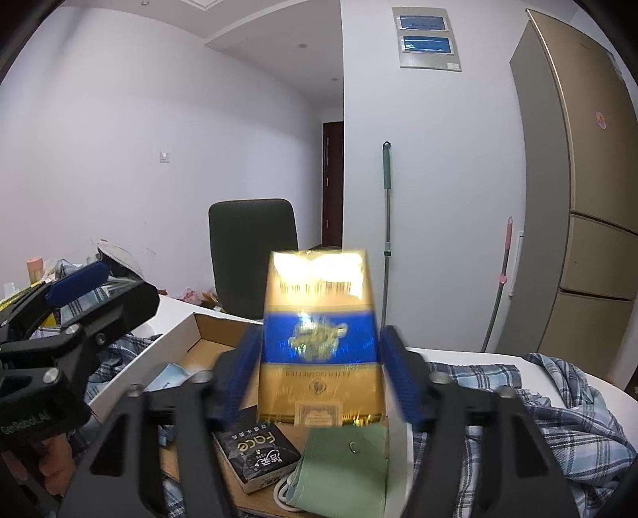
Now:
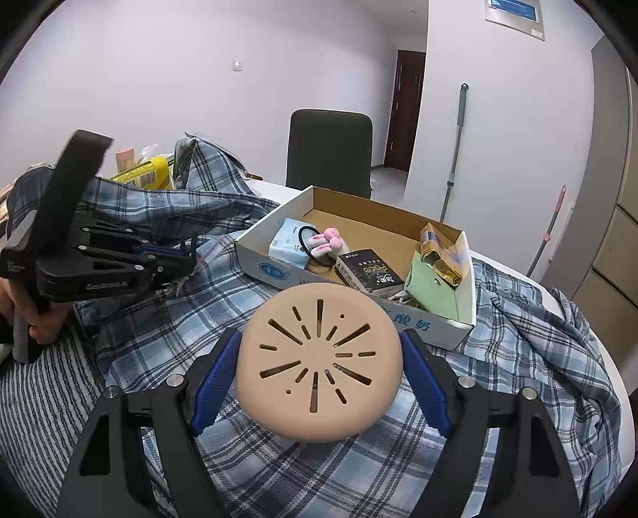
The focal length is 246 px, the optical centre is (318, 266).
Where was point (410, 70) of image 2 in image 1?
[336, 142]
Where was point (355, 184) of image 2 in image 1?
hidden
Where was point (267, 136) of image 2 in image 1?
[199, 232]
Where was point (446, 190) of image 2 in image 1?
[384, 261]
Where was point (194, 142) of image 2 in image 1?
[62, 267]
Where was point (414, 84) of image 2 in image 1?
[341, 156]
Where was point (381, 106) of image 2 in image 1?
[312, 185]
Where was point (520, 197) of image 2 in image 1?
[464, 246]
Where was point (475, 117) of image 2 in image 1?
[402, 175]
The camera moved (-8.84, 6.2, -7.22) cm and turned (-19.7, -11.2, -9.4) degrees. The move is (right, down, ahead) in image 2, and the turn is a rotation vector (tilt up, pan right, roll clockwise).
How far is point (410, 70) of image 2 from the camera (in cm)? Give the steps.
Match in image 1: (336, 142)
Lens distortion: too large to triangulate
Estimated depth ~ 274.2 cm
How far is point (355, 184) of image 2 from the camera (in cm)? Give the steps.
Match in image 1: hidden, so can't triangulate
Estimated depth ~ 108.0 cm
